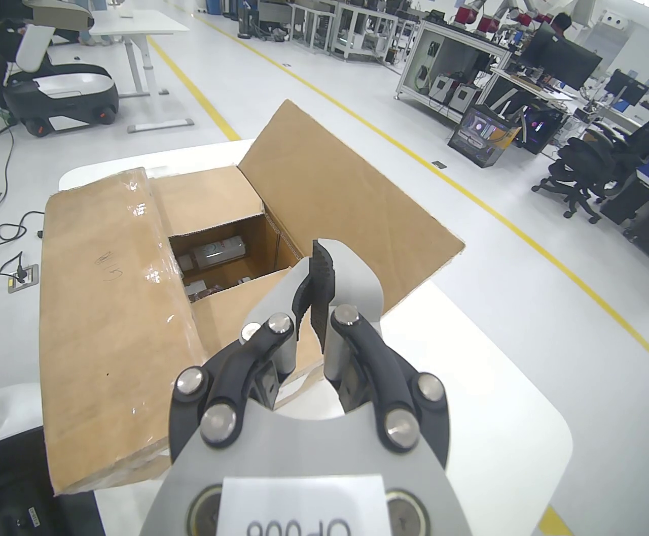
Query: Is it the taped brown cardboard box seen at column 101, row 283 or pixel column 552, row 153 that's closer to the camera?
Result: the taped brown cardboard box seen at column 101, row 283
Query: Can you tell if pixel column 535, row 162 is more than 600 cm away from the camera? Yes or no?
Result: no
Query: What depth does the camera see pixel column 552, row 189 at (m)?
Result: 2.139 m
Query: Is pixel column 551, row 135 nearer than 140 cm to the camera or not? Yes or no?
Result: no
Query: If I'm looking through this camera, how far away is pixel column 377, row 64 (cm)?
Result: 429.2 cm
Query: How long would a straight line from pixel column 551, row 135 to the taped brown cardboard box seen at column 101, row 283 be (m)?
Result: 4.335 m
